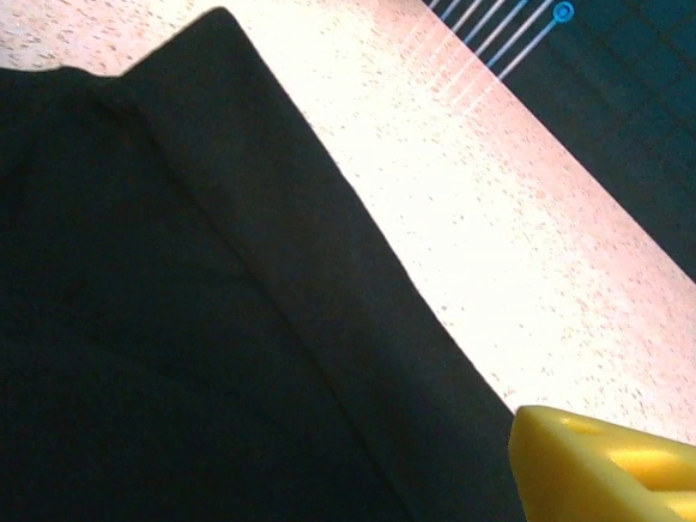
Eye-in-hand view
measured depth of the spot at column 189, row 0:
0.278 meters
measured depth of the spot at column 439, row 262:
0.275 meters
measured depth of the spot at column 35, row 102:
0.181 meters
measured depth of the spot at column 43, row 119:
0.179 meters
measured depth of the spot at column 532, row 284:
0.320 meters
measured depth of the spot at column 448, row 486:
0.193 meters
range to the spot at column 371, row 348:
0.195 meters
